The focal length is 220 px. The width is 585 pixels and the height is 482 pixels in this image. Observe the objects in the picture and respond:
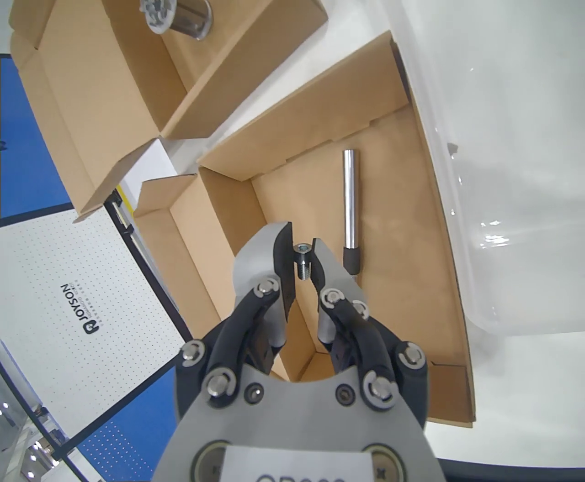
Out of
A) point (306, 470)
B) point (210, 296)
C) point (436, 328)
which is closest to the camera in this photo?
point (306, 470)

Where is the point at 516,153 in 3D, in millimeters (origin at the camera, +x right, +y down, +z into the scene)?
(175, -69, 156)

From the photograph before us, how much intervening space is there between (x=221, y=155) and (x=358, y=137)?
137 millimetres

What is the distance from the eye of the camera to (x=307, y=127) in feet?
0.638

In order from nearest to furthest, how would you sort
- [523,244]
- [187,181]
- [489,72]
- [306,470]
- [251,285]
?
[306,470] < [251,285] < [489,72] < [523,244] < [187,181]

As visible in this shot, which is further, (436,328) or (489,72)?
(436,328)

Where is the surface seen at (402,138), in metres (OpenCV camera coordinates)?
(0.101, -0.094, 0.194)

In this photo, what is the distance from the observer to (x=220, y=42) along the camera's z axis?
23.5 centimetres

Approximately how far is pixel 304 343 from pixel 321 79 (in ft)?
1.013

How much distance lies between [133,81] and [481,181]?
37.4cm

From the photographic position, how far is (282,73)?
0.732ft

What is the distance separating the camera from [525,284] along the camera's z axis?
182mm

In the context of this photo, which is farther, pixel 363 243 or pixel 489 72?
pixel 363 243

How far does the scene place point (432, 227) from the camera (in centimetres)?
20.8

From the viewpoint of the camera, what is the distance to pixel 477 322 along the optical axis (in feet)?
0.704

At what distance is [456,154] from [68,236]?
2.176m

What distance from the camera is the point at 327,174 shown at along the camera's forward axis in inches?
9.41

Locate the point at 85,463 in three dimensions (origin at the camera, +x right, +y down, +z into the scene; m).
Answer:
(-1.249, 1.345, 1.133)

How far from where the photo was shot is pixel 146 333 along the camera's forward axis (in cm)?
159.8

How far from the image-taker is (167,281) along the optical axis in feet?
1.250

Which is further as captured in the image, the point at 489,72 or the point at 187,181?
the point at 187,181

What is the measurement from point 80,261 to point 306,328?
75.86 inches

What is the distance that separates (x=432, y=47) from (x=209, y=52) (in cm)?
23.7
